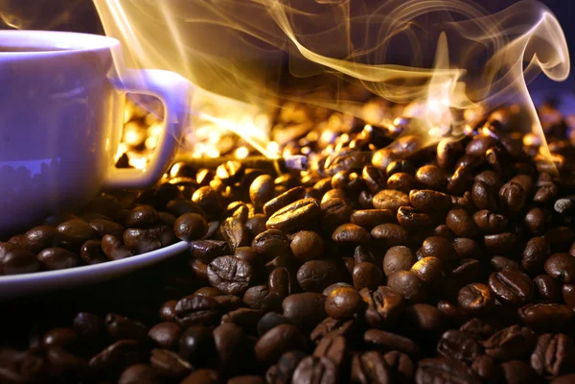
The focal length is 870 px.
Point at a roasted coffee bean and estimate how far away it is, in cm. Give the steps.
Location: (117, 356)
Edge pixels: (88, 365), (142, 348)
Size in pixels = sqrt((142 - 88)^2 + (365 - 348)^2) = 57 px
Physical size: about 1.1 cm
Distance = focal length * physical size / size in pixels = 870 * 1.1 / 57 = 16.8 cm
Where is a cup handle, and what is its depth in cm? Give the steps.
Location: (171, 130)
Edge pixels: (138, 188), (169, 71)
Size in pixels = sqrt((169 - 138)^2 + (188 - 71)^2) = 121 px
Physical size: about 2.9 cm
Distance = focal length * physical size / size in pixels = 870 * 2.9 / 121 = 20.9 cm
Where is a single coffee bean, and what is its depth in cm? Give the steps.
Location: (295, 216)
Edge pixels: (266, 226), (318, 207)
Size in pixels = sqrt((318 - 266)^2 + (226 - 207)^2) = 55 px
Physical size: about 1.3 cm
Distance = focal length * physical size / size in pixels = 870 * 1.3 / 55 = 20.6 cm
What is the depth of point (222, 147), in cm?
27.7
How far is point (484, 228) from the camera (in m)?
0.205
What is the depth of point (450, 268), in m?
0.197
